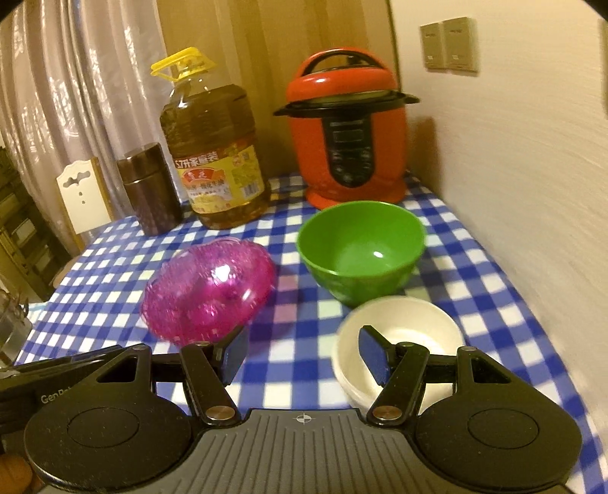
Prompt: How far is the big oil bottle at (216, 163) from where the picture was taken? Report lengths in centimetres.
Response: Roughly 45.2 centimetres.

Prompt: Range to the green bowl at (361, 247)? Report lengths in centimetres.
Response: About 38.2 centimetres from the camera.

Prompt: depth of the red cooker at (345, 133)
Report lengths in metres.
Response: 0.394 metres, roughly.

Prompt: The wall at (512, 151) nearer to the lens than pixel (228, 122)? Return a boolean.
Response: True

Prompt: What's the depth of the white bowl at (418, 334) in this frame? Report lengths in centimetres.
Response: The white bowl at (418, 334) sits about 27.1 centimetres away.

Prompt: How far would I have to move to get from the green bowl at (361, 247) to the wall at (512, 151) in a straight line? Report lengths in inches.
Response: Somewhere around 9.7 inches.

